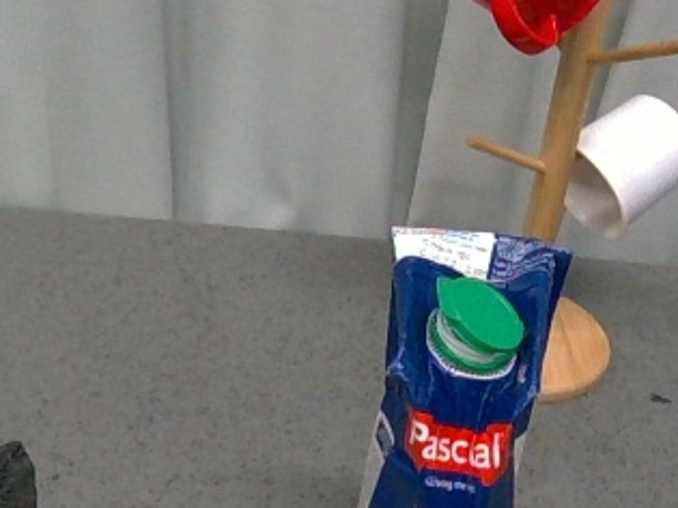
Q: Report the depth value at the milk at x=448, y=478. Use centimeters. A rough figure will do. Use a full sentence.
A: From the viewpoint of this photo, the milk at x=448, y=478 is 28 cm away.
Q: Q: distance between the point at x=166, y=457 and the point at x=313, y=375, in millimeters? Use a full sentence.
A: The vector from the point at x=166, y=457 to the point at x=313, y=375 has a length of 119 mm.
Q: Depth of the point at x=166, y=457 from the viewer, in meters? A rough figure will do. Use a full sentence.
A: Looking through the camera, the point at x=166, y=457 is about 0.48 m away.
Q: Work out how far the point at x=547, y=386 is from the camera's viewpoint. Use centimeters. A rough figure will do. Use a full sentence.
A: The point at x=547, y=386 lies at roughly 55 cm from the camera.
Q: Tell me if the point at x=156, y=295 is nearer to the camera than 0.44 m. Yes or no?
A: no
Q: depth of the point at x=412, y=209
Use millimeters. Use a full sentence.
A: The point at x=412, y=209 has a depth from the camera of 703 mm.
